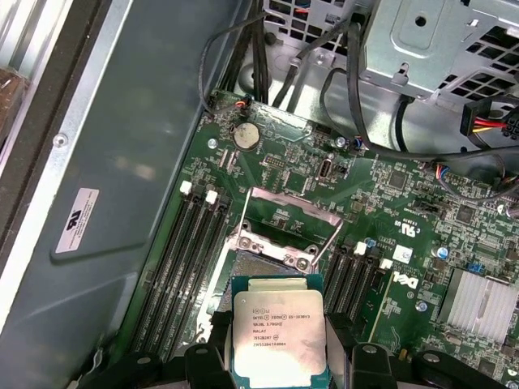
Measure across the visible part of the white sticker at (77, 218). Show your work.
Actual size ≈ 3.0 cm
Edges: (65, 251), (90, 188)
Apparent size = √((90 - 65)² + (251 - 188)²) = 68 px
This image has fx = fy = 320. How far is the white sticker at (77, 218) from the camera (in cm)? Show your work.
Depth = focal length · actual size / apparent size = 320 · 3.0 / 68 = 14.1 cm
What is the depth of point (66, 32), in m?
0.106
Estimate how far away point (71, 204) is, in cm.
13.3
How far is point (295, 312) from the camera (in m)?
0.148
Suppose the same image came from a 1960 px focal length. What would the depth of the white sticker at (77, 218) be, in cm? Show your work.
Depth = focal length · actual size / apparent size = 1960 · 3.0 / 68 = 86.5 cm
